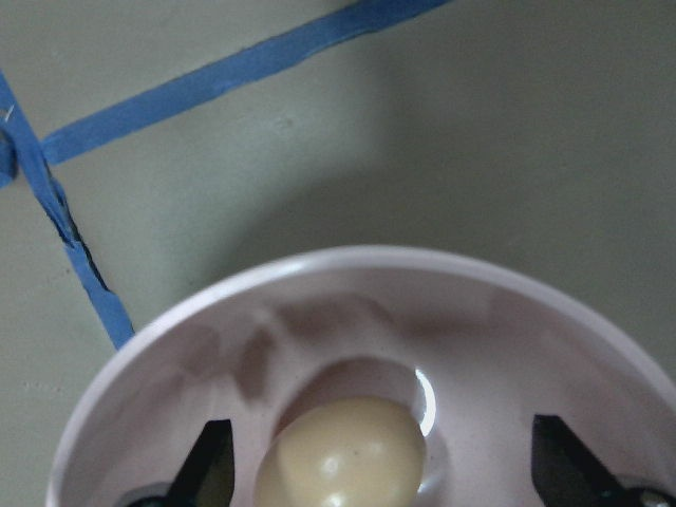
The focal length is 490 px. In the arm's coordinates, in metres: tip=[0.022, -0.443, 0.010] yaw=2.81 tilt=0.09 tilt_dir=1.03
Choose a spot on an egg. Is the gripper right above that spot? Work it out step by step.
Egg: pixel (351, 453)
Going straight down, the gripper lands at: (378, 431)
Gap right in the image ≈ -0.008 m
Gap up in the image ≈ 0.006 m (measured in the arm's xy plane; from this camera angle, the point appears below the landing spot)
Image right, in the arm's axes = (cos(yaw), sin(yaw)) = (cos(2.81), sin(2.81)) = (-0.946, 0.326)
Image up, in the arm's axes = (-sin(yaw), cos(yaw)) = (-0.326, -0.946)
Move = gap right × image right + gap up × image up = -0.008 × (-0.946, 0.326) + 0.006 × (-0.326, -0.946) = (0.006, -0.008) m
Target = tip + move = (0.022, -0.443) + (0.006, -0.008) = (0.028, -0.451) m
Length of the move = √(0.006² + (-0.008)²) = 0.010 m
Lined up (within 0.02 m)? 0.010 < 0.02, so yes
